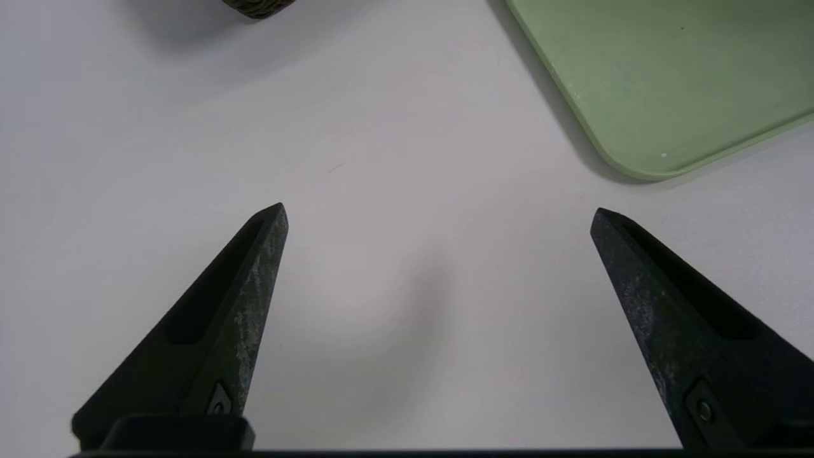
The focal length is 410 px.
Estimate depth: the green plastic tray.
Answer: Approximately 9.5 inches.
